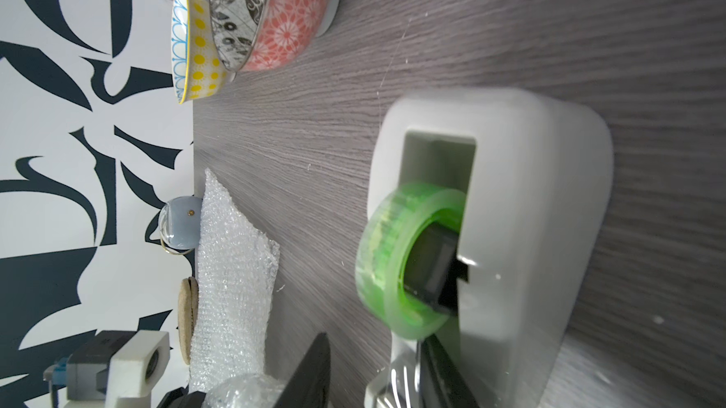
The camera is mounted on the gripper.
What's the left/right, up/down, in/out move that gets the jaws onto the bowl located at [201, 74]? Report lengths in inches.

7.9 left / 2.2 up / 10.0 forward

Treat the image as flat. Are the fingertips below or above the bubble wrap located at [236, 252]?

Below.

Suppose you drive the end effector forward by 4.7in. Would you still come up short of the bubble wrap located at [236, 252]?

Yep.

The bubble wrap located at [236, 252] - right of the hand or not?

Nope.

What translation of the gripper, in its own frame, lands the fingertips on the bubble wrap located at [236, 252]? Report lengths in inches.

7.1 left / 5.1 down / 8.1 forward

